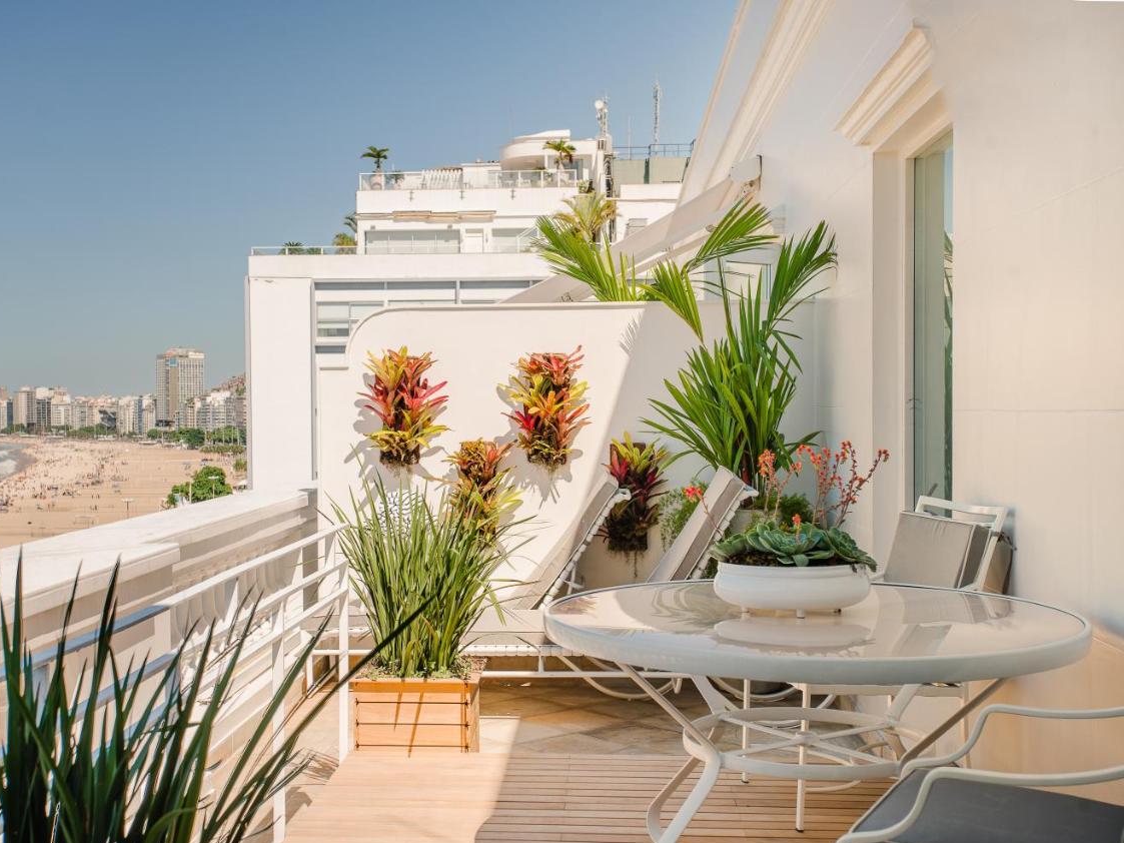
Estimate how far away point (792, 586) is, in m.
2.223
